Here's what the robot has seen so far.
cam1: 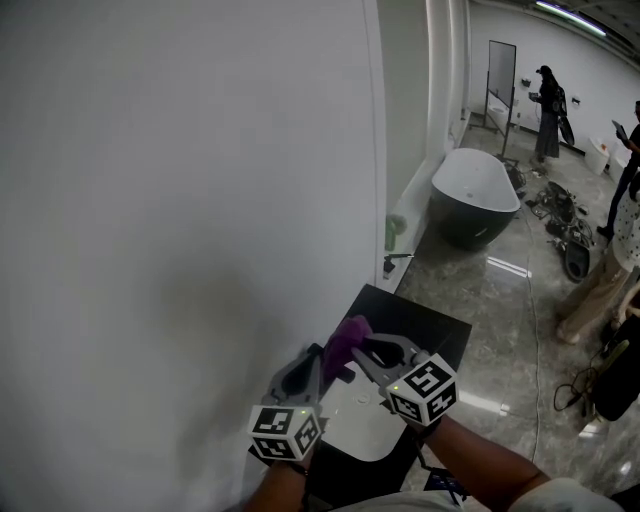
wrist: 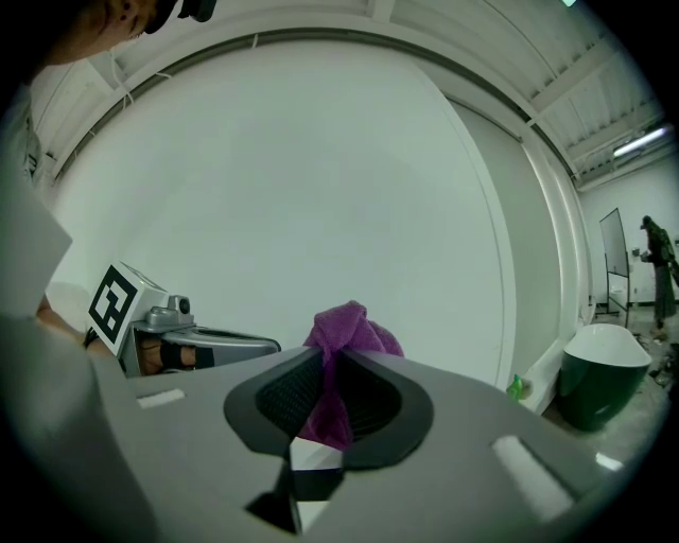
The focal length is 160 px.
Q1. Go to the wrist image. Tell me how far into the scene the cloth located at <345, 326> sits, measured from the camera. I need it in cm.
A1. 11.4

